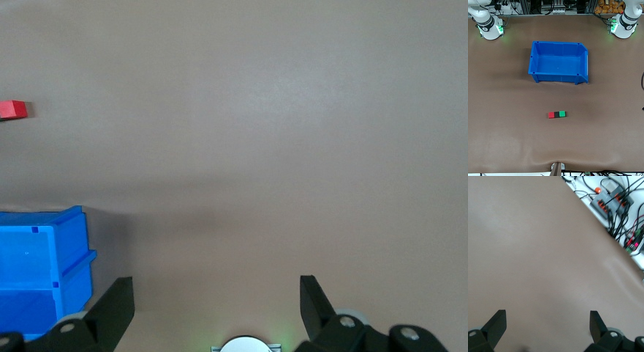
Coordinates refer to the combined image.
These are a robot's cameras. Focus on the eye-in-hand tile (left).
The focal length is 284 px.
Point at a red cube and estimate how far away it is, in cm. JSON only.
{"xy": [13, 110], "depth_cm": 61.3}
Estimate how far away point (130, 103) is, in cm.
65.3
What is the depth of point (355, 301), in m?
0.716
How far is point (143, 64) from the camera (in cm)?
63.7
